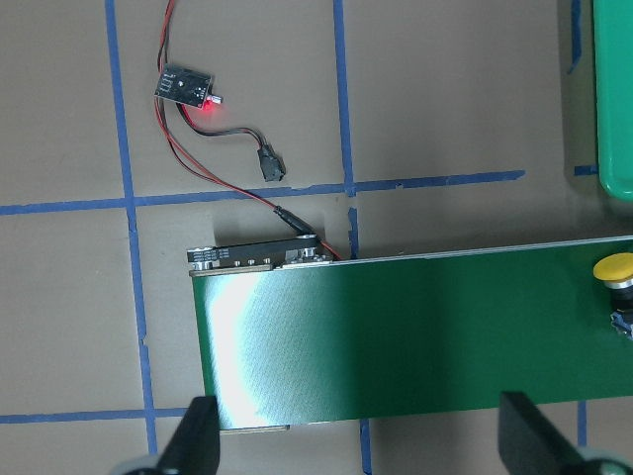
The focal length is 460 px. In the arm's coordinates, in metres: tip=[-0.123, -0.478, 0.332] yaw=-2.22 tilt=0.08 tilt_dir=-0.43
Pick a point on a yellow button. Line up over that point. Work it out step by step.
Yellow button: pixel (614, 267)
Where the gripper would land: (339, 289)
Offset right in the picture: about 0.247 m
Offset up in the picture: about 0.018 m
Picture right, in the arm's axes = (cos(yaw), sin(yaw)) = (cos(-2.22), sin(-2.22)) = (-0.605, -0.797)
Picture up, in the arm's axes = (-sin(yaw), cos(yaw)) = (0.797, -0.605)
Move = offset right * picture right + offset up * picture up = 0.247 * (-0.605, -0.797) + 0.018 * (0.797, -0.605) = (-0.135, -0.208) m
Target = tip + move = (-0.123, -0.478) + (-0.135, -0.208) = (-0.258, -0.686) m
Length of the move = sqrt((-0.135)^2 + (-0.208)^2) = 0.248 m
Lined up already (within 0.02 m)? 0.248 >= 0.02, so no
